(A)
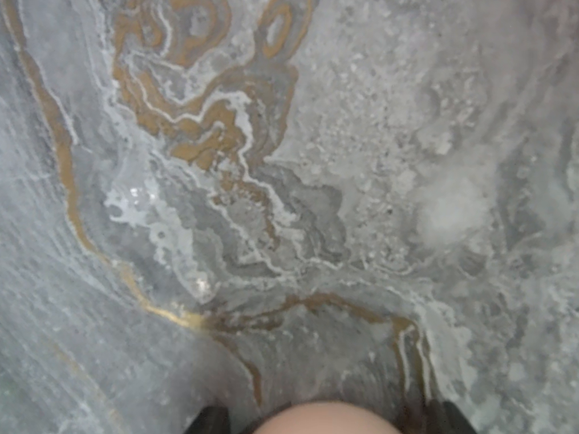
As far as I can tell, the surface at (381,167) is 87 mm from the camera.
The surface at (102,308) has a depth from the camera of 98 mm.
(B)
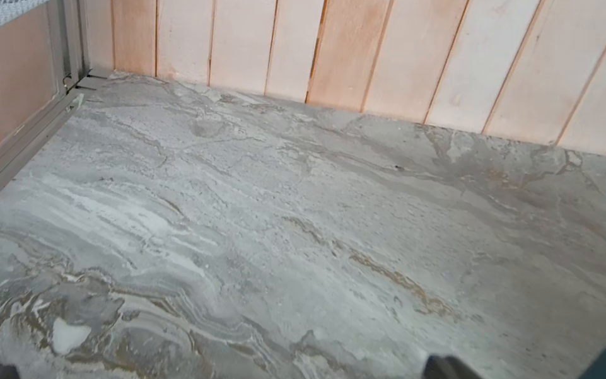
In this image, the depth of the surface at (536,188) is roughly 414 mm.
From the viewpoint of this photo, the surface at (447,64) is 477 mm away.
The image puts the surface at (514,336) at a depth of 291 mm.
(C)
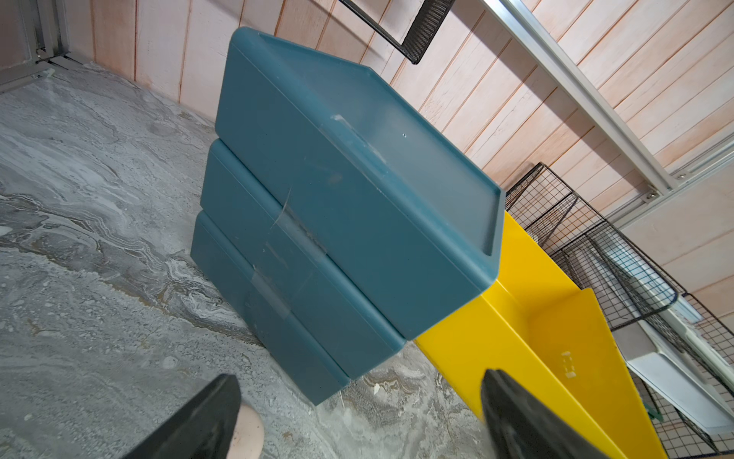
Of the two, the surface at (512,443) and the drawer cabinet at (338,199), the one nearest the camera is the surface at (512,443).
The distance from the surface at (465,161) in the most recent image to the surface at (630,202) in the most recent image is 701 mm.
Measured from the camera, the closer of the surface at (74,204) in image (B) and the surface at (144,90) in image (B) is the surface at (74,204) in image (B).
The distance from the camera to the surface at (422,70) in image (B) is 482 mm.
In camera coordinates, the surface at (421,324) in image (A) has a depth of 92 mm.
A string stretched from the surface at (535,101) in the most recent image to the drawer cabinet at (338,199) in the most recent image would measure 547 mm.
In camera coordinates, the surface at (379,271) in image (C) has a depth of 157 mm.
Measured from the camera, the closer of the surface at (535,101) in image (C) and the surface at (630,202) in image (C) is the surface at (535,101) in image (C).
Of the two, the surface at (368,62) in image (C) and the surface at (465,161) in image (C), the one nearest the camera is the surface at (465,161) in image (C).
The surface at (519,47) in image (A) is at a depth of 81 mm.
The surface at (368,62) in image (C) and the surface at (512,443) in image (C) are 504 mm apart.
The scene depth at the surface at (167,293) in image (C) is 253 mm.
